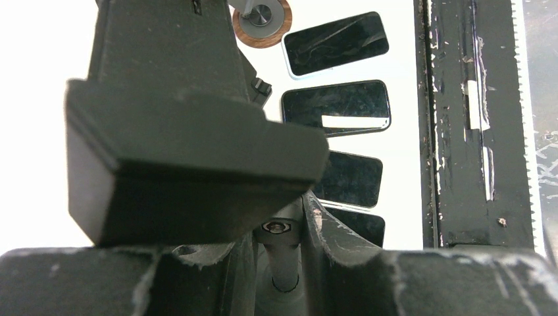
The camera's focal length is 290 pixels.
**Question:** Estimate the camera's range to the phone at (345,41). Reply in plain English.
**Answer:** About 416mm.

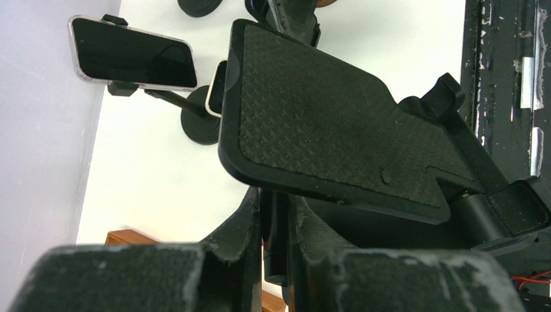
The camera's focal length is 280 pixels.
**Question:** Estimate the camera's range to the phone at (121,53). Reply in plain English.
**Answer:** About 328mm.

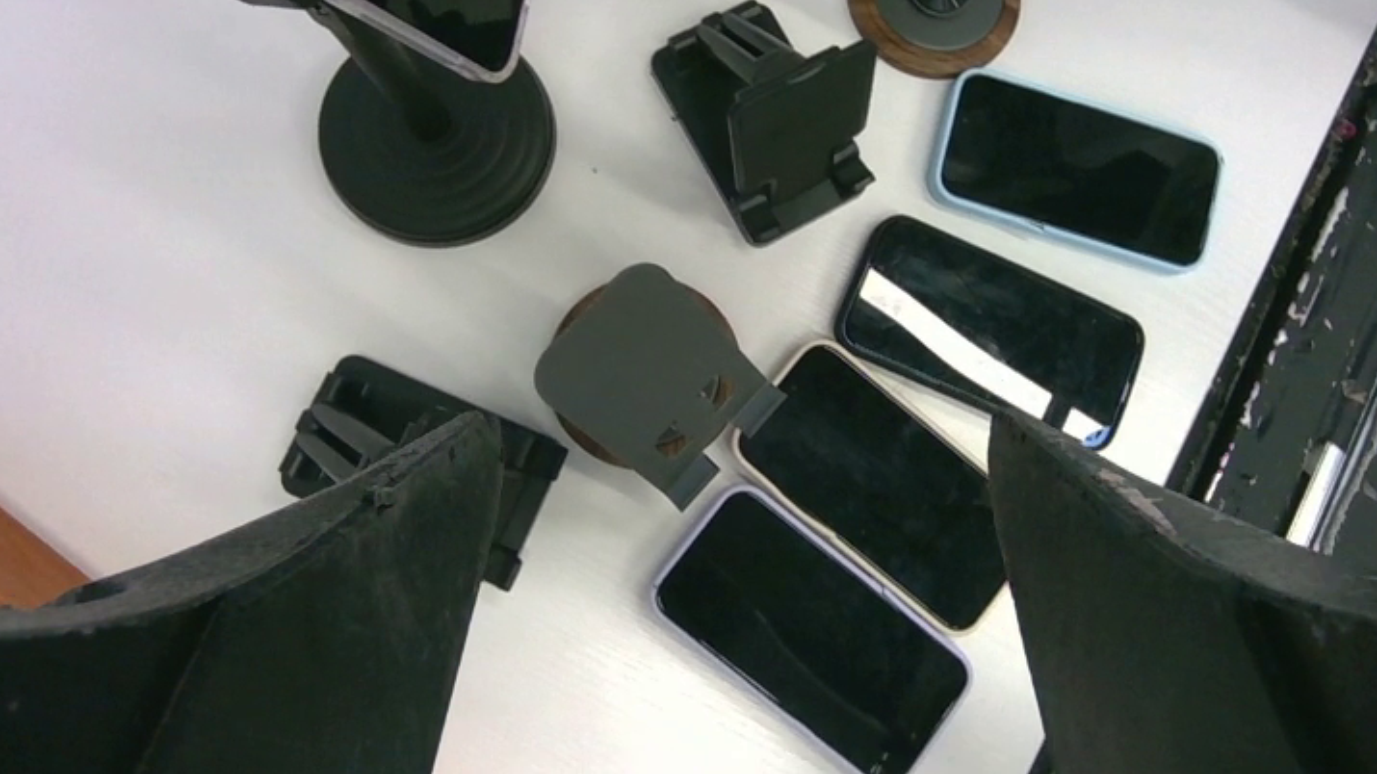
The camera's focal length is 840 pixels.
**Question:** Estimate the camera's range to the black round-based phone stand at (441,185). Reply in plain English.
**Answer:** About 396mm.

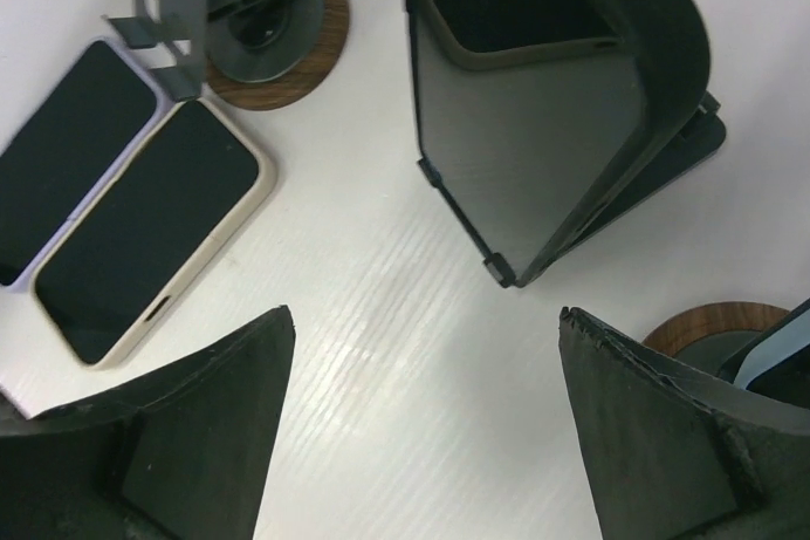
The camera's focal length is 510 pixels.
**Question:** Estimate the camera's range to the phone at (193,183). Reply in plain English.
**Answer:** About 264mm.

